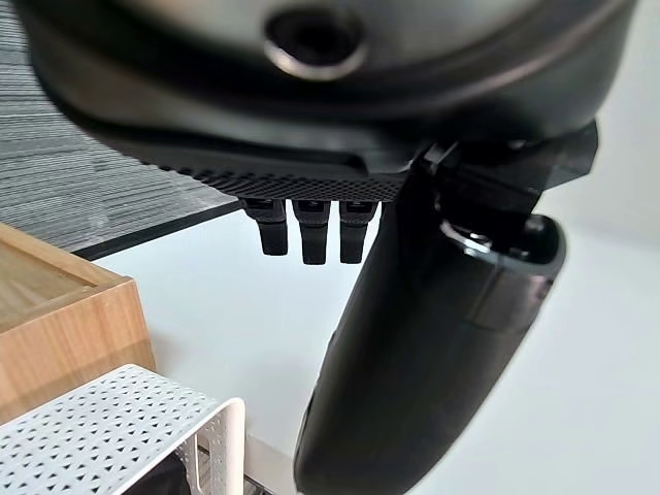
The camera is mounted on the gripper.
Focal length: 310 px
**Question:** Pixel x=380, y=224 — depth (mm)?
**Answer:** approx. 75 millimeters

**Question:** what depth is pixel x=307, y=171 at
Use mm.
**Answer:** approx. 69 millimeters

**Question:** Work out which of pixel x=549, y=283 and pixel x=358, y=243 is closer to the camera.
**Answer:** pixel x=549, y=283

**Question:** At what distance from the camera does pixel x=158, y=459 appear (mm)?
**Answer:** approx. 260 millimeters

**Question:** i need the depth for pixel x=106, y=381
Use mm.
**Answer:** approx. 315 millimeters

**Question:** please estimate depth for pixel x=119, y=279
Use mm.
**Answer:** approx. 342 millimeters

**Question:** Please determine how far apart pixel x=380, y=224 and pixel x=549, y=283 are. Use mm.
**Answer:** approx. 37 millimeters

